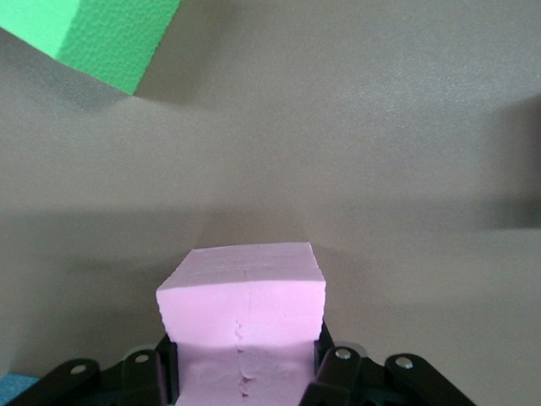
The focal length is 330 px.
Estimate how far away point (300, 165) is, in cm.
17.2
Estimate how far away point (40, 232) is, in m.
0.178
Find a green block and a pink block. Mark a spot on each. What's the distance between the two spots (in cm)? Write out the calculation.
Green block: pixel (106, 38), depth ≈ 12.6 cm
Pink block: pixel (241, 306), depth ≈ 12.0 cm
Gap across the image ≈ 11.5 cm
Depth gap = 12.6 − 12.0 = 0.6 cm
Straight-line distance = √(gap across the image² + depth gap²) = √(11.5² + 0.6²) = 11.5 cm
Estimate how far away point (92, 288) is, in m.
0.182
